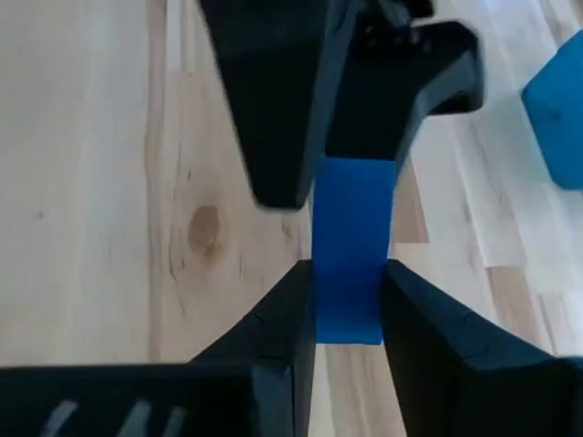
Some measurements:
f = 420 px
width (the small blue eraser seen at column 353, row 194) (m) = 0.018
